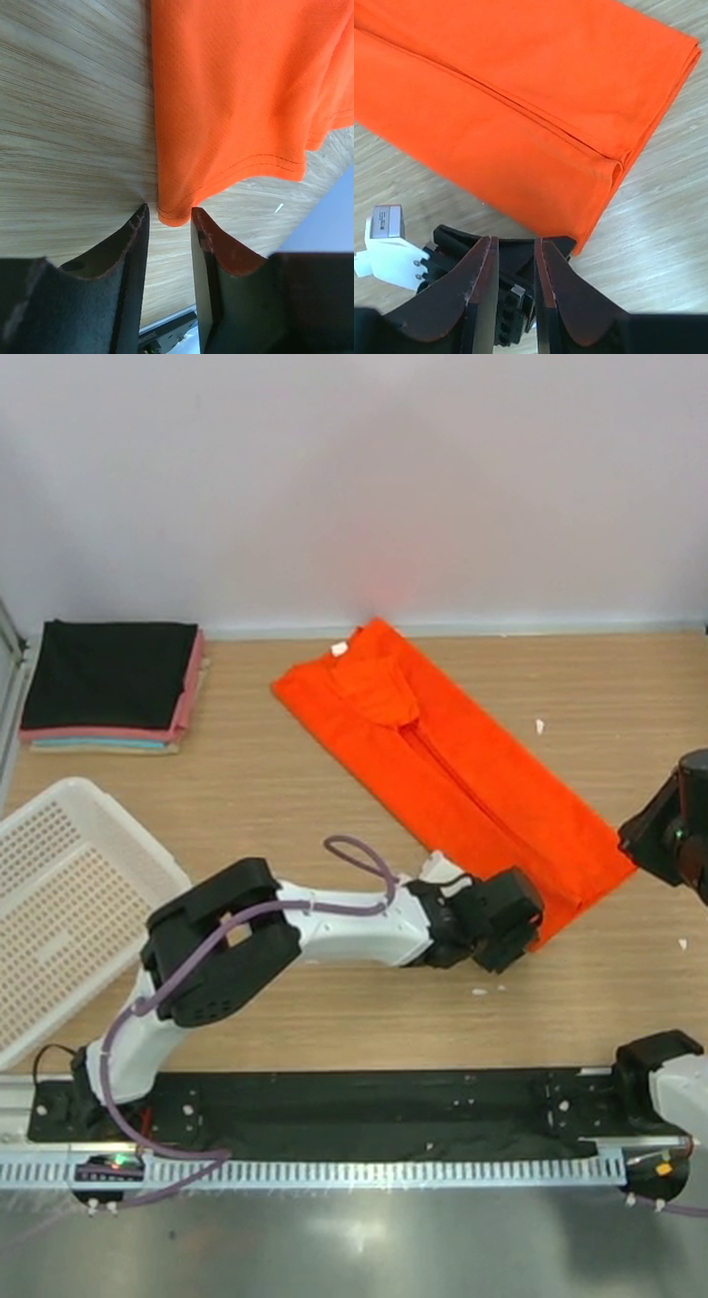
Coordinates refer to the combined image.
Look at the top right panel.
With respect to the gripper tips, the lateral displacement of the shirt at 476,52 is 4.3 cm to the left.
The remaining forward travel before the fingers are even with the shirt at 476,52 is 29.9 cm.
